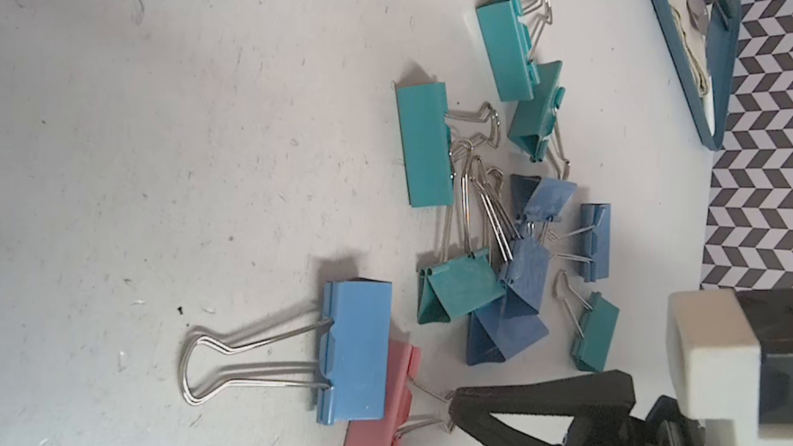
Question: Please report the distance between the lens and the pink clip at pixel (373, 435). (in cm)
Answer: Roughly 23.9 cm.

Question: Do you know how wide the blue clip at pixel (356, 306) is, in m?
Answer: Around 0.028 m across.

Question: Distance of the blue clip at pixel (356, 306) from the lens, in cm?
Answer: Its depth is about 22.3 cm.

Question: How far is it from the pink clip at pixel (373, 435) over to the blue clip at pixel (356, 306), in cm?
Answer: Estimated: 5.5 cm.

